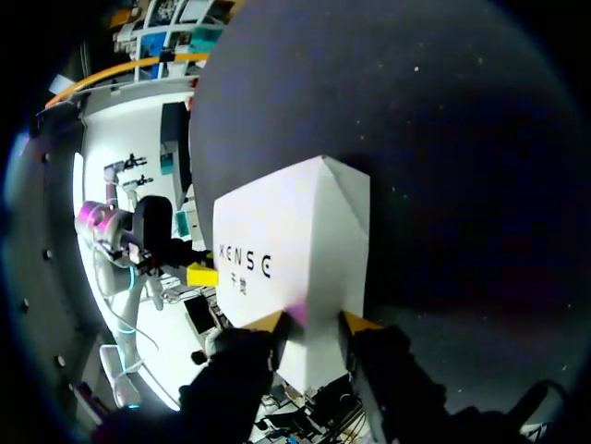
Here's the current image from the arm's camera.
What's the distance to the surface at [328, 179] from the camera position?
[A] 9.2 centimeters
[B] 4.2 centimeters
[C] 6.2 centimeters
[A]
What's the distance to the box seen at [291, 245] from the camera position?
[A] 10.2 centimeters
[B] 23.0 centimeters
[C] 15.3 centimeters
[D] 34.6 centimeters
[A]
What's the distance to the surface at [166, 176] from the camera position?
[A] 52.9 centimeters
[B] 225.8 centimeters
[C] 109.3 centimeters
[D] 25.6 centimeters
[B]
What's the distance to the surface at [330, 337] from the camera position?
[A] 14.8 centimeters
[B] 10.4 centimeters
[B]
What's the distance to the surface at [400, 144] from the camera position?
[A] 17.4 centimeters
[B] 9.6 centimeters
[B]
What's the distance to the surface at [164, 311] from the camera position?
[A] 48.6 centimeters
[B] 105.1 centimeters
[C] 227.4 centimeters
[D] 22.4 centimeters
[C]
